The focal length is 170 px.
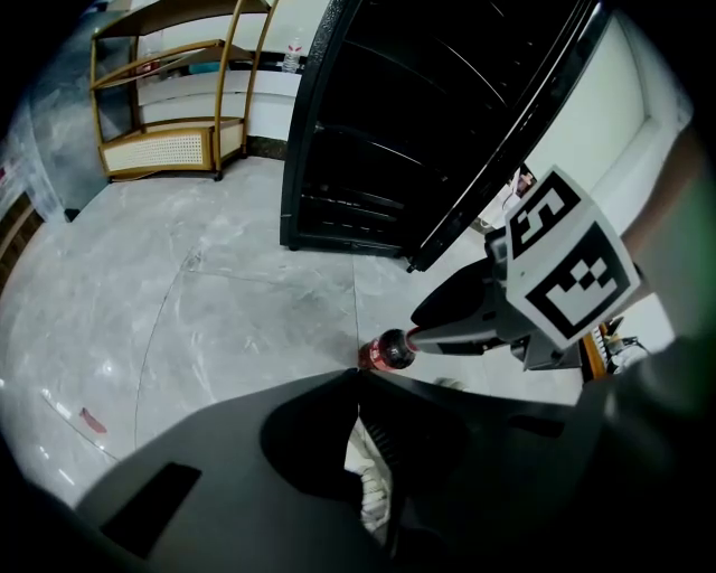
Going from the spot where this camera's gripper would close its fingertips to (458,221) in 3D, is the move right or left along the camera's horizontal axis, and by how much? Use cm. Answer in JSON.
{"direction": "right", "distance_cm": 22.5}

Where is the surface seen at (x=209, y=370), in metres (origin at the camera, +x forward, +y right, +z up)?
(0.207, -0.244, -0.139)

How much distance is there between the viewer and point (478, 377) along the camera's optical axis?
1.296ft

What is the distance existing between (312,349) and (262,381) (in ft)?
0.338

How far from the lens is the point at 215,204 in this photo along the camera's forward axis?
390 mm

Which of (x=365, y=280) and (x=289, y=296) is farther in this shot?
(x=365, y=280)

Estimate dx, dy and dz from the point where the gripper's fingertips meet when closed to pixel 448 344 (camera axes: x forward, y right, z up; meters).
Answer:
(0.028, 0.073, 0.002)

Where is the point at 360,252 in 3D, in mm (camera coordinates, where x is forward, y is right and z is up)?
(465, 7, 97)

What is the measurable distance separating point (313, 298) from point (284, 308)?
0.064 metres

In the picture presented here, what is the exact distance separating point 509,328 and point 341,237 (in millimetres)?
370

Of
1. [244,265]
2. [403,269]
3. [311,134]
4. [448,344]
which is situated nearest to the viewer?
[448,344]

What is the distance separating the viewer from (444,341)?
0.450 feet

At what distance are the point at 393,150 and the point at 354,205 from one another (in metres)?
0.147

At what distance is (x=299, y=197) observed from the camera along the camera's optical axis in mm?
272

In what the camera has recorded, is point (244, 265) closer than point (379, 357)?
No

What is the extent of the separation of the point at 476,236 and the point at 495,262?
120.8 centimetres

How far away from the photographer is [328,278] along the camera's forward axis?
0.395 meters

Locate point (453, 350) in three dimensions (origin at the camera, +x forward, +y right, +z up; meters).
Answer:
(0.136, 0.086, -0.058)

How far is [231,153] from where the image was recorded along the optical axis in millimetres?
489

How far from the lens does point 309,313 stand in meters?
0.331

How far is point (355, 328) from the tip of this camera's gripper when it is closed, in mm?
244

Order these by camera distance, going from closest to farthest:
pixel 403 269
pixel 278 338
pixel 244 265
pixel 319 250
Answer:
pixel 278 338
pixel 244 265
pixel 319 250
pixel 403 269

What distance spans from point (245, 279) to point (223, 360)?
0.168m

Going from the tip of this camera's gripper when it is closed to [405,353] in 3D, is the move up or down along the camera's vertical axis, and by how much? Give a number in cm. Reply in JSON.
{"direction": "down", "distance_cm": 3.8}

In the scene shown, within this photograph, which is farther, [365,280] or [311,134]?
[365,280]

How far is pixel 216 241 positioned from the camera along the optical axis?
1.091ft

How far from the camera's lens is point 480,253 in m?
0.886
